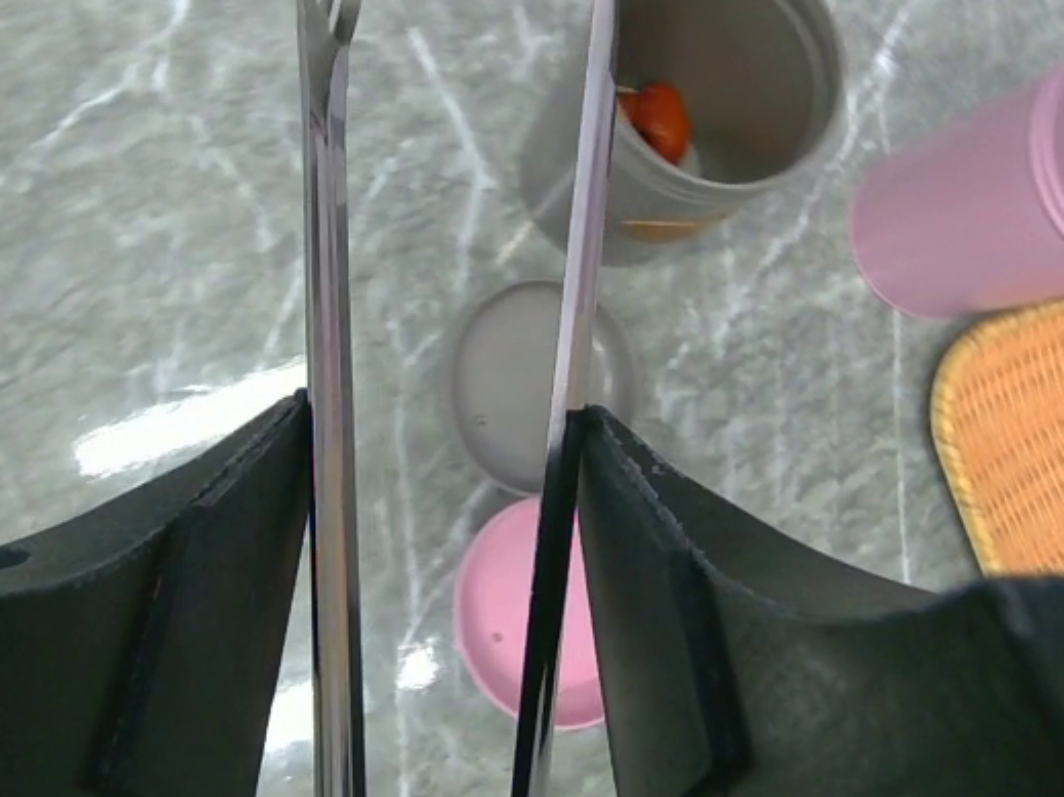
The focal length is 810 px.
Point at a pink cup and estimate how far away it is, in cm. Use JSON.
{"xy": [1005, 210], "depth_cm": 36.0}
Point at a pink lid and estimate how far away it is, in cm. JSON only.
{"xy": [490, 603], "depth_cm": 40.9}
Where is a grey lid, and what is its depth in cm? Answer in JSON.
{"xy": [501, 378], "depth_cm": 42.2}
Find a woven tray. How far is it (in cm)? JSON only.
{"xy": [1034, 400], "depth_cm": 46.6}
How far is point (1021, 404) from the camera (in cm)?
46.5
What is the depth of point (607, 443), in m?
0.120
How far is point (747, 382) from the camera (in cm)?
45.6
